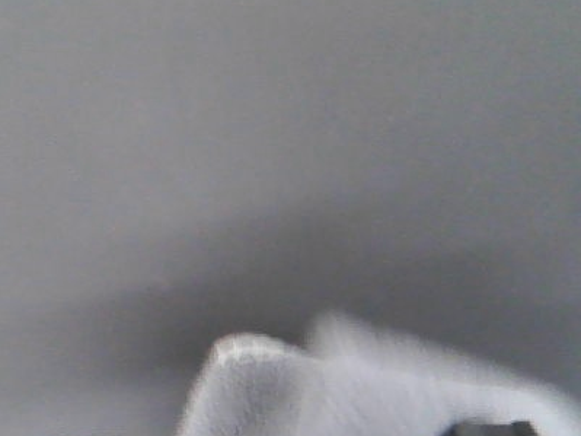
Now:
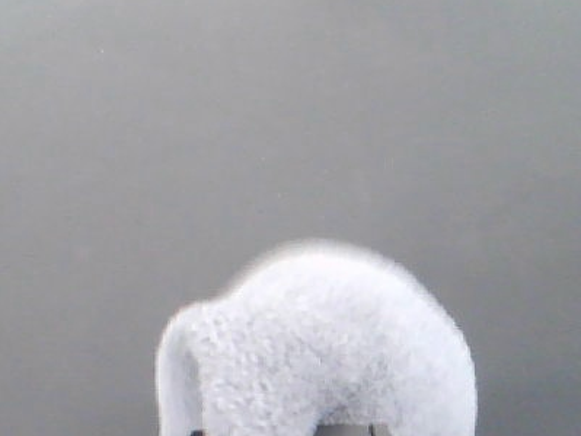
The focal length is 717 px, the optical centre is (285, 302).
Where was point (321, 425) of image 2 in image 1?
moved
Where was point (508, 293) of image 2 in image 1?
out of view
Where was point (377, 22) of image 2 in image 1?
out of view
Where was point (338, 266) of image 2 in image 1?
moved
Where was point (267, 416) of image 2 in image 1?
moved
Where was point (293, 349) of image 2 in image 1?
moved
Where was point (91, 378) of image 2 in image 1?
[15, 250]
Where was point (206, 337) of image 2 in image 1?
moved
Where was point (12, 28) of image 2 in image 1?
out of view
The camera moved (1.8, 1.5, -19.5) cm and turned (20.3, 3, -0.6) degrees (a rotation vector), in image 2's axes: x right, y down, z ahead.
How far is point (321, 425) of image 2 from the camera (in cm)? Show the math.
In image 1: it moved, so can't triangulate
Depth ≈ 11.8 cm
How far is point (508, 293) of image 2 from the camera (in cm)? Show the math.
In image 1: out of view, so can't triangulate
Depth ≈ 41.2 cm
